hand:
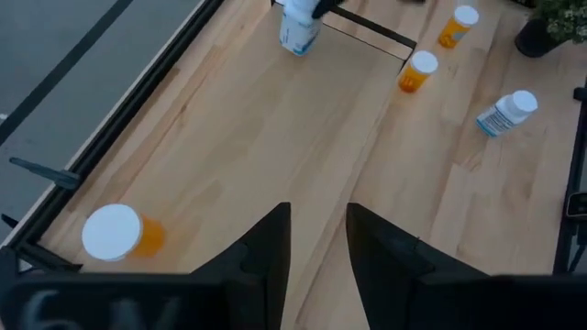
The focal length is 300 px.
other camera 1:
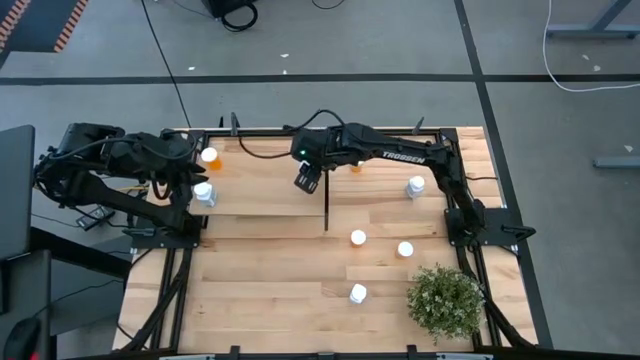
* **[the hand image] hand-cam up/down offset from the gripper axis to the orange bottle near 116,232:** 8 cm down
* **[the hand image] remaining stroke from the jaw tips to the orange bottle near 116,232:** 11 cm
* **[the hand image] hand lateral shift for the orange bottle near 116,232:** 16 cm left
